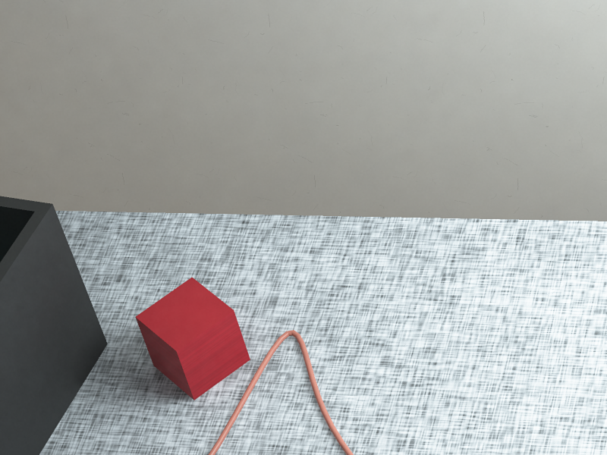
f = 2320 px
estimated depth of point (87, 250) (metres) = 1.50
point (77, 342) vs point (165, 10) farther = point (165, 10)
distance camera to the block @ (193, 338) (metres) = 1.36
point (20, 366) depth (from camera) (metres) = 1.34
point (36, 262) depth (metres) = 1.34
